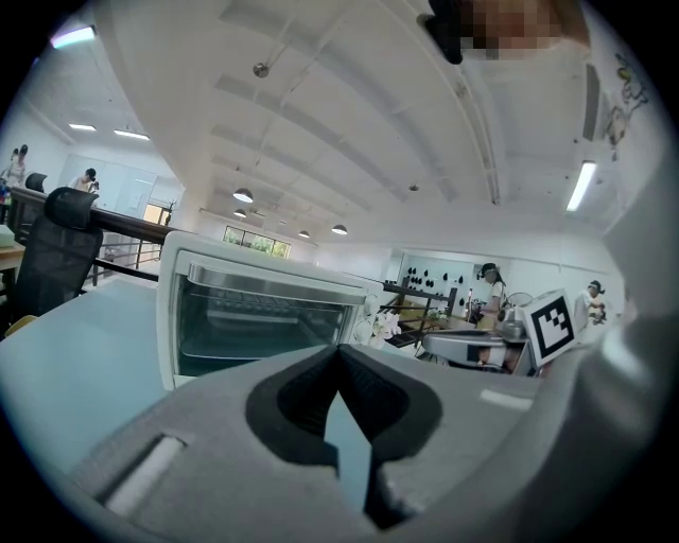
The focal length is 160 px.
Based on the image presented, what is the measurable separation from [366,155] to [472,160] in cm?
223.9

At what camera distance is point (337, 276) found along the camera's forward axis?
0.988ft

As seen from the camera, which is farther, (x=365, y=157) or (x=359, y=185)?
(x=359, y=185)

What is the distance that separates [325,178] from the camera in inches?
166.95

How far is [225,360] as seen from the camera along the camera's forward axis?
21.6 cm

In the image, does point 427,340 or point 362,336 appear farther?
point 362,336

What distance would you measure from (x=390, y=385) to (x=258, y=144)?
184.02 inches

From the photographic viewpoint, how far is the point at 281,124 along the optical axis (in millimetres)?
2528

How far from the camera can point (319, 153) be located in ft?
10.946

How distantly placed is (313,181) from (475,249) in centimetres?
487.6

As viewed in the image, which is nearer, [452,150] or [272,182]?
[452,150]

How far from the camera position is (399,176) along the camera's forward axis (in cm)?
354.2

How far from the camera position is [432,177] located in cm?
313.1

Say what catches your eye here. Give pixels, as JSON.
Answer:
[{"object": "oven", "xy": [259, 319]}]

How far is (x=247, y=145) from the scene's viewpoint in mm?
2993

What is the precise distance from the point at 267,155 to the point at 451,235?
17.039ft

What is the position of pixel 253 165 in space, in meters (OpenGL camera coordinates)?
(-2.380, 2.834, -3.692)

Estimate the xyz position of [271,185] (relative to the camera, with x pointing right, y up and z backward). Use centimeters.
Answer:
(-209.1, 256.2, -440.9)
